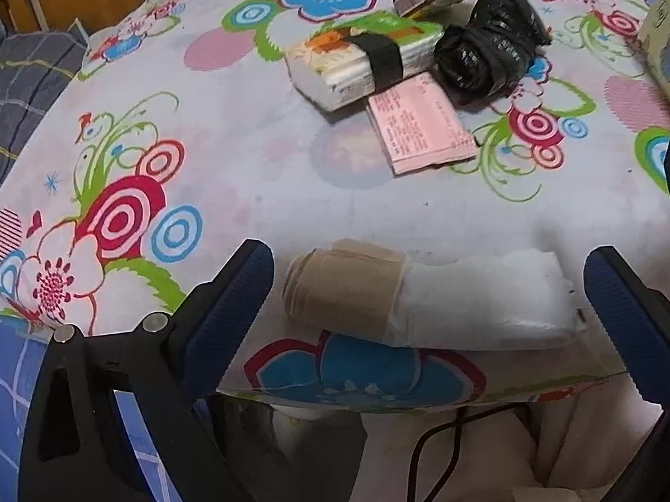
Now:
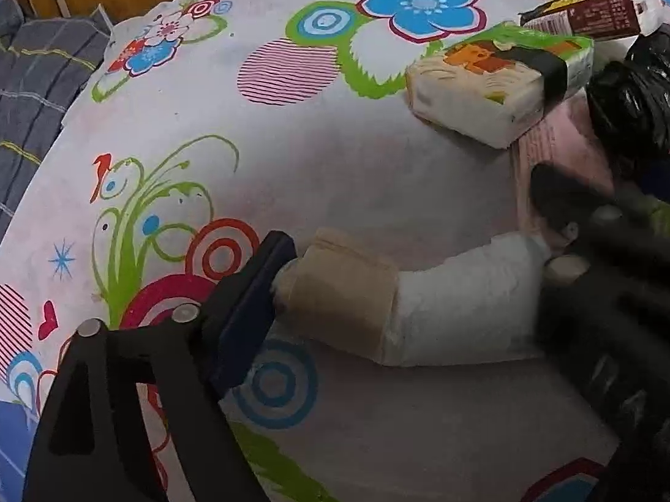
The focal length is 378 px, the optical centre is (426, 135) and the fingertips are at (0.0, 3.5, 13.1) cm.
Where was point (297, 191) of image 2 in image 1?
[212, 119]
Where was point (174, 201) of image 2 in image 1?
[134, 134]
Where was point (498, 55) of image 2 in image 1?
[345, 39]
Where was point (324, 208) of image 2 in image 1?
[227, 128]
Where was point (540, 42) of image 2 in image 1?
[386, 28]
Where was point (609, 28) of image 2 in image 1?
out of view
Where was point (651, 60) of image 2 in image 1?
[490, 15]
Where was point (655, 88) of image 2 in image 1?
[490, 39]
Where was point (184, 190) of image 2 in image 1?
[140, 126]
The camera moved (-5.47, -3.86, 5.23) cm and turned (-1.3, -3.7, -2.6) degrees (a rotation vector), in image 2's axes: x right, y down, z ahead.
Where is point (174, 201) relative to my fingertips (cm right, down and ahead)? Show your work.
In image 1: (134, 134)
Lens distortion: too large to triangulate
Depth ≈ 12.6 cm
Right of the camera ≈ -10.2 cm
Down from the camera ≈ 2.6 cm
Offset = (right, down, depth) - fingertips = (-10.2, 2.6, 12.6) - (0.0, 3.5, 13.1) = (-10.2, -0.9, -0.5) cm
Between the fingers? no
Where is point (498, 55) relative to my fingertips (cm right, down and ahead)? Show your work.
In image 1: (345, 39)
Lens distortion: small
With the camera's turn undone = (345, 39) rotated by (1.3, 3.7, 2.6) degrees = (374, 28)
Disparity in x = 374 - 498 = -124 px
Pixels from centre = 374 - 426 = -52 px
Depth = (focal length * move right - pixels from centre * move ahead) / disparity = (378 * (-5.47) - (-52) * 5.23) / (-124) = (-2067.66 - (-271.96)) / (-124) = -1795.7 / (-124) = 14.5 cm
Right of the camera = (x - centre x) * depth / focal length = (498 - 426) * 14.5 / 378 = 2.8 cm
Down from the camera = (y - centre y) * depth / focal length = (55 - 135) * 14.5 / 378 = -3.1 cm
Offset = (right, down, depth) - fingertips = (2.8, -3.1, 14.5) - (0.0, 3.5, 13.1) = (2.8, -6.6, 1.4) cm
Between the fingers? no
